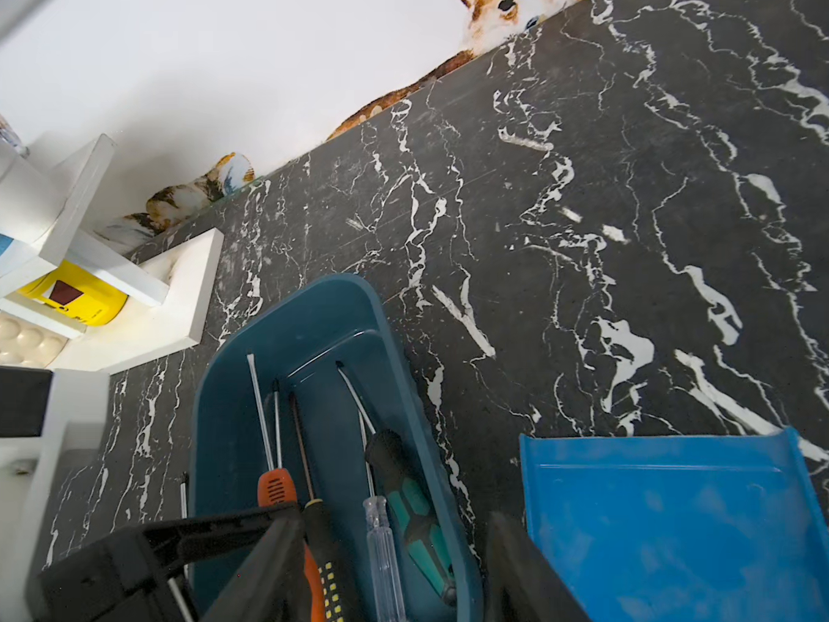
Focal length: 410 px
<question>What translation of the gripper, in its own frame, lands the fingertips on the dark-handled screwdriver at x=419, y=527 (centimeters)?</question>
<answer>Right by 1.2 centimeters / down by 12.1 centimeters / forward by 9.3 centimeters</answer>
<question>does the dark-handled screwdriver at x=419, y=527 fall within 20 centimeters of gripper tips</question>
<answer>Yes</answer>
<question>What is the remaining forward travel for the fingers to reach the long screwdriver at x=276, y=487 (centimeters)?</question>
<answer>11.9 centimeters</answer>
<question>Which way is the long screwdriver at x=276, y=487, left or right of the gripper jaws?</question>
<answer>Left</answer>
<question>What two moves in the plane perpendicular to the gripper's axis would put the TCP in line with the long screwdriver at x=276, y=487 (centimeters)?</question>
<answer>Left by 7.6 centimeters / down by 12.1 centimeters</answer>
